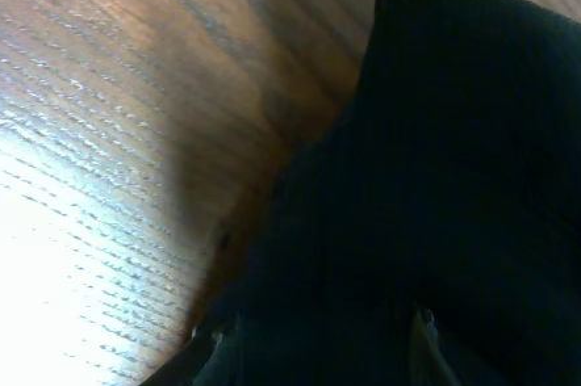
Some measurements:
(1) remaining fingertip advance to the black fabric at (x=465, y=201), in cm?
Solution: 4.0 centimetres.
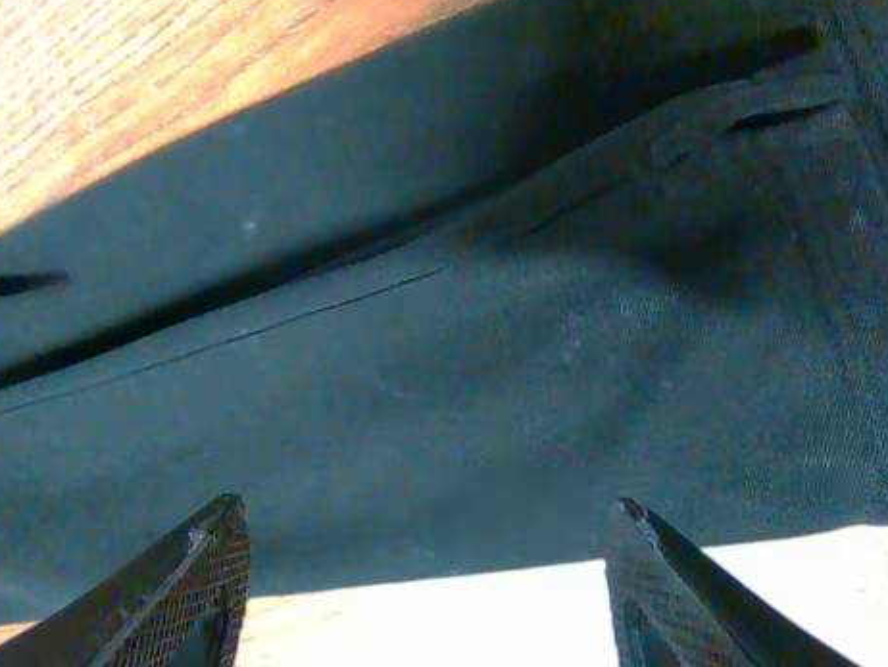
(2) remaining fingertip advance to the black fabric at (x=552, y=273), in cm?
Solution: 10.6 centimetres.
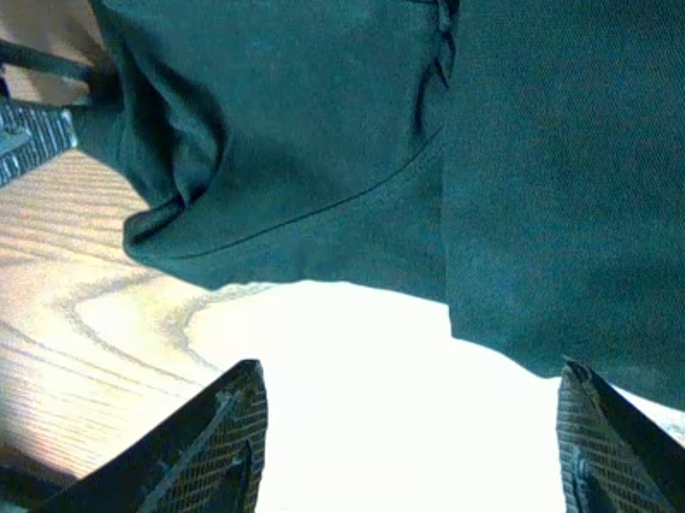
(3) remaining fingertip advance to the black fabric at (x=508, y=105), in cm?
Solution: 11.2 centimetres.
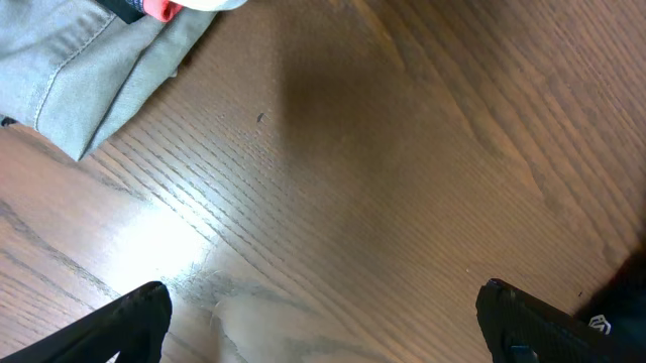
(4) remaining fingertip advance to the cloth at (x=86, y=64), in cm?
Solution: 9.7 centimetres.
